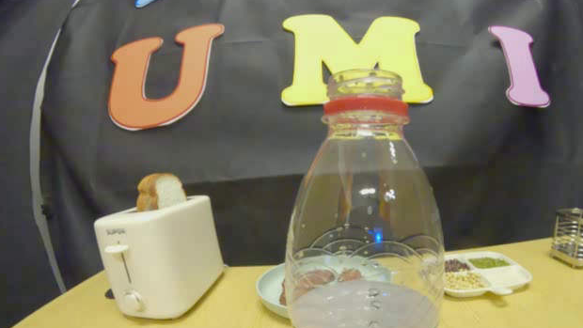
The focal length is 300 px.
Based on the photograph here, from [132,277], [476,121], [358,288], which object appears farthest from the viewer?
[476,121]

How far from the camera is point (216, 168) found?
2.050 feet

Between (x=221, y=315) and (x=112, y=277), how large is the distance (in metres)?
0.170

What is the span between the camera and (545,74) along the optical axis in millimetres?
595

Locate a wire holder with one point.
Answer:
[577,237]

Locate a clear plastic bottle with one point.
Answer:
(364,251)

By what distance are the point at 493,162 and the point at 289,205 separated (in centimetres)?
48.1

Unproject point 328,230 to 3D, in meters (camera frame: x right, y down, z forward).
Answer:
(0.011, 0.024, 0.092)

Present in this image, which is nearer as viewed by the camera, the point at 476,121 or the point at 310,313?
the point at 310,313

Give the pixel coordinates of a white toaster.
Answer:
(157, 256)

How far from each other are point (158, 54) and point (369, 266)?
79.0 cm

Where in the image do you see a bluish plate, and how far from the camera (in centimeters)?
[271, 288], 42.0 centimeters

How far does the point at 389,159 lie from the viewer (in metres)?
0.096

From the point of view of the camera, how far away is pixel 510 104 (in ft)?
1.963

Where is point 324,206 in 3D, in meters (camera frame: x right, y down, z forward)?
(0.011, 0.015, 0.096)

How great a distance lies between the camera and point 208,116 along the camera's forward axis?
2.110 feet

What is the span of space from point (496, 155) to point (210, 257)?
0.661 meters

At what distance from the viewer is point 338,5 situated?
682mm

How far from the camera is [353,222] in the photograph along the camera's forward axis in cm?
8.9

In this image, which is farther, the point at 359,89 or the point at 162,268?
the point at 162,268

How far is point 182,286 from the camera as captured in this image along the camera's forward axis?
0.371 m
